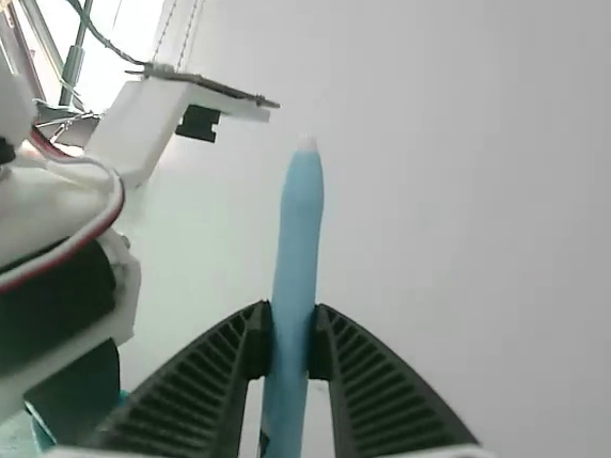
- estimated depth of the spot at (x=212, y=73) (mm): 588
- deeper object, the spot at (x=202, y=236) vs the spot at (x=412, y=230): spot at (x=202, y=236)
- the spot at (x=565, y=322) depth estimate (mm): 384
